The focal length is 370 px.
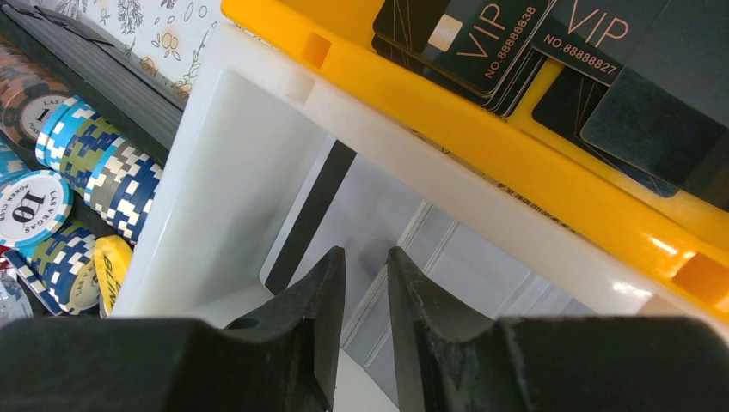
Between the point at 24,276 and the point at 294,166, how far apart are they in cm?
13.5

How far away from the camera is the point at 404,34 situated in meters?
0.139

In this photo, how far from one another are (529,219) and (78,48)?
0.234 metres

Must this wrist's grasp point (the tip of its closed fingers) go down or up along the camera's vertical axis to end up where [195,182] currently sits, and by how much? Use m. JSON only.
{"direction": "up", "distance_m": 0.027}

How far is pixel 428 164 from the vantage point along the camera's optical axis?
8.0 centimetres

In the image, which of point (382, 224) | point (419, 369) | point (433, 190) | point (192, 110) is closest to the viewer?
point (419, 369)

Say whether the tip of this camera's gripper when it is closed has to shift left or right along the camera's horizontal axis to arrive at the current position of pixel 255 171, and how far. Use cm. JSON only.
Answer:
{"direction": "left", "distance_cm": 4.1}

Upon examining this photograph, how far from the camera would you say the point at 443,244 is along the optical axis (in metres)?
0.150

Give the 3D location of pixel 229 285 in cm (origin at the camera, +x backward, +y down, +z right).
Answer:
(-16.8, 3.4, -6.3)

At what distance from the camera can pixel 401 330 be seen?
96 millimetres

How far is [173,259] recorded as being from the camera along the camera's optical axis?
0.416ft

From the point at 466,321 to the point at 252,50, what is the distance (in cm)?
8.4

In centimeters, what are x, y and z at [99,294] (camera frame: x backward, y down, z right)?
(-18.5, 4.3, -13.5)

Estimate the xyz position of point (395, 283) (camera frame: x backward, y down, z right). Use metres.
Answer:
(-0.118, 0.023, 0.009)

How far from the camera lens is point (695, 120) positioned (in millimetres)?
115

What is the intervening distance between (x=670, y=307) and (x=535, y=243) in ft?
0.080

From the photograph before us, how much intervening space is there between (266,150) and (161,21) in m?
0.151

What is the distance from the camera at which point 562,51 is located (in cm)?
12.4

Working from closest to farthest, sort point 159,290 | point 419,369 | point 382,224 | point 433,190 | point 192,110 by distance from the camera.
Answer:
point 419,369 < point 433,190 < point 192,110 < point 159,290 < point 382,224

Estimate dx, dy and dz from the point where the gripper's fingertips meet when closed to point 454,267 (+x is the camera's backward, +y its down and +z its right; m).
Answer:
(-0.002, 0.005, 0.036)

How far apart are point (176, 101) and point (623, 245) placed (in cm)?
20.3

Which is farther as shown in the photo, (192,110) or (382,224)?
(382,224)

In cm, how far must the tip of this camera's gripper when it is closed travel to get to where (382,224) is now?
1.7

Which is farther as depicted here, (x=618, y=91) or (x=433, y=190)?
(x=618, y=91)

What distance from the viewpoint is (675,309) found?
0.064 metres

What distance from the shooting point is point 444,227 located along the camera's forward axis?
0.148 m

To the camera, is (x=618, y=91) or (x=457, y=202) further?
(x=618, y=91)
